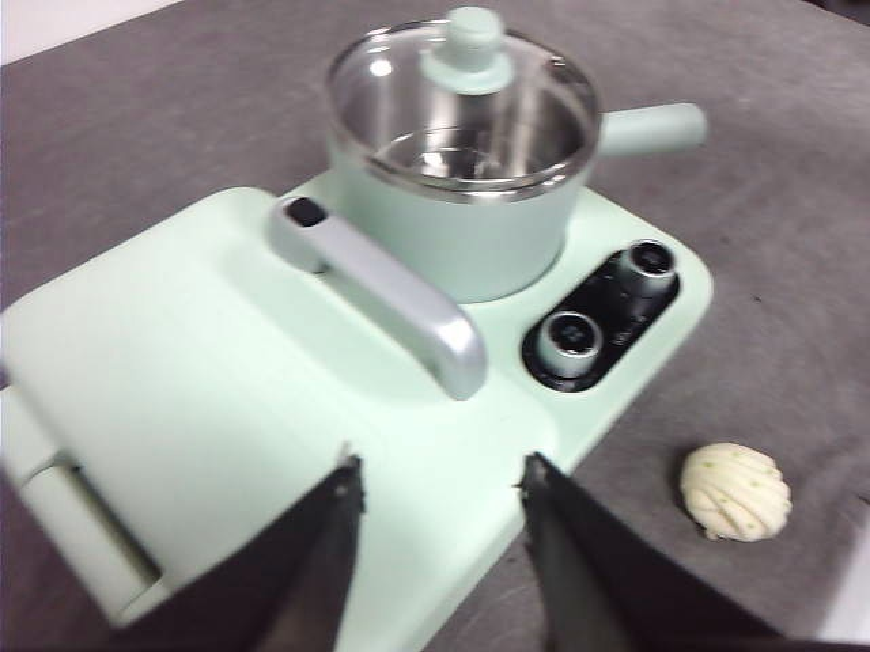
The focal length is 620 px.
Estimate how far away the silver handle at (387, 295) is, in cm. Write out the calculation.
Real size ≈ 13.7 cm
Edges: (276, 203), (484, 375)
Size in pixels = √((484 - 276)² + (375 - 203)²) = 270 px
Depth = focal length × real size / size in pixels = 620 × 13.7 / 270 = 31.5 cm
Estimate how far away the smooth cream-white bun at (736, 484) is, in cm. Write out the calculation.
Real size ≈ 5.2 cm
Edges: (736, 444), (736, 539)
Size in pixels = 539 - 444 = 95 px
Depth = focal length × real size / size in pixels = 620 × 5.2 / 95 = 33.9 cm
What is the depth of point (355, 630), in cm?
23.2
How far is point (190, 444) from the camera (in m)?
0.270
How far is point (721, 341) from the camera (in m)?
0.441
